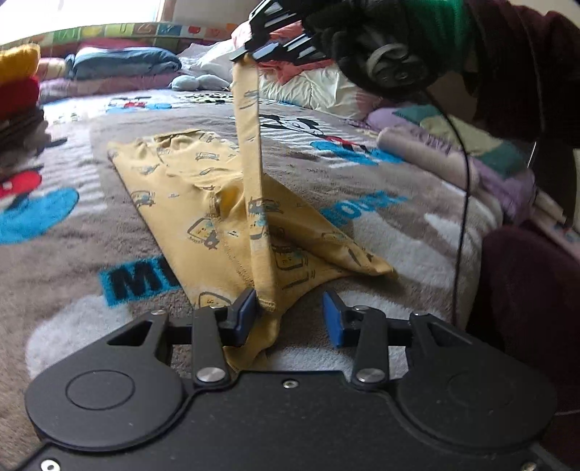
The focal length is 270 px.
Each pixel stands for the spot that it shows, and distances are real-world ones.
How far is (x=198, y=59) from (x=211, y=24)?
47.1 cm

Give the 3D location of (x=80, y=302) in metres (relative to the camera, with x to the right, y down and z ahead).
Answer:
(-0.119, 0.038, 0.114)

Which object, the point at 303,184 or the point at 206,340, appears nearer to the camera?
the point at 206,340

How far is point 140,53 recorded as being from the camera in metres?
0.898

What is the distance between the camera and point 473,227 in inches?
12.61

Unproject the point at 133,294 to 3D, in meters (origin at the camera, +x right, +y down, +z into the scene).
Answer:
(-0.090, 0.034, 0.132)

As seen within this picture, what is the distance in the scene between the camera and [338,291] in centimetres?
17.7

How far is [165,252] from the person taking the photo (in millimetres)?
163

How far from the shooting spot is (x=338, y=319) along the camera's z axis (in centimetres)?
10.1

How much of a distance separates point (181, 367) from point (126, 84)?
124.4cm

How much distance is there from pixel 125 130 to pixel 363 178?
39.9 cm

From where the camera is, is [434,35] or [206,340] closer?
[206,340]

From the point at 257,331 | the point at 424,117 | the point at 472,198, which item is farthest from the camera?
the point at 424,117

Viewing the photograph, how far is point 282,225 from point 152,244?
97mm

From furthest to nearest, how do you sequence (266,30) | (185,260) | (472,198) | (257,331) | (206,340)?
(472,198) > (266,30) > (185,260) > (257,331) > (206,340)

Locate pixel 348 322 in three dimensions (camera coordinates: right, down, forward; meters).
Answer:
(0.021, 0.033, 0.098)

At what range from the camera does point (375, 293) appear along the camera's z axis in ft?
0.595

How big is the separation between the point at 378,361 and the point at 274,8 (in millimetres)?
286

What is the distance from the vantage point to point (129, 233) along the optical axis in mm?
172

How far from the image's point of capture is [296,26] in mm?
807

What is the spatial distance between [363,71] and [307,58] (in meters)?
0.125

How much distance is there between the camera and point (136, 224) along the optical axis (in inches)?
7.18

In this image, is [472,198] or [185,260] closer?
[185,260]
